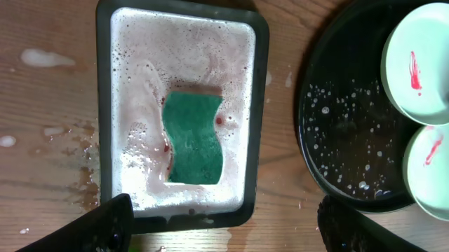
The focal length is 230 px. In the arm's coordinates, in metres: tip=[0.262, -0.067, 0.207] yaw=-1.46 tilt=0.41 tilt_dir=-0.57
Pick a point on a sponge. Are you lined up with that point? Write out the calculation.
Sponge: at (194, 136)
Where the gripper would land: (185, 133)
Offset right in the image ≈ 0.011 m
Offset up in the image ≈ -0.005 m
Image right, in the arm's axes = (cos(yaw), sin(yaw)) = (cos(-1.46), sin(-1.46)) = (0.111, -0.994)
Image up, in the arm's axes = (-sin(yaw), cos(yaw)) = (0.994, 0.111)
Move = offset right × image right + offset up × image up = 0.011 × (0.111, -0.994) + (-0.005) × (0.994, 0.111) = (-0.004, -0.011) m
Target = tip + move = (0.262, -0.067) + (-0.004, -0.011) = (0.258, -0.078) m
Length of the move = √((-0.004)² + (-0.011)²) = 0.012 m
Lined up (within 0.02 m)? 0.012 < 0.02, so yes
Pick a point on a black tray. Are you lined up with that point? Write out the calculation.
Black tray: at (344, 133)
Where the gripper would land: (185, 133)
Offset right in the image ≈ 0.249 m
Offset up in the image ≈ -0.014 m
Image right, in the arm's axes = (cos(yaw), sin(yaw)) = (cos(-1.46), sin(-1.46)) = (0.111, -0.994)
Image up, in the arm's axes = (-sin(yaw), cos(yaw)) = (0.994, 0.111)
Move = offset right × image right + offset up × image up = 0.249 × (0.111, -0.994) + (-0.014) × (0.994, 0.111) = (0.014, -0.249) m
Target = tip + move = (0.262, -0.067) + (0.014, -0.249) = (0.276, -0.316) m
Length of the move = √(0.014² + (-0.249)²) = 0.249 m
Lined up (within 0.02 m)? 0.249 ≥ 0.02, so no
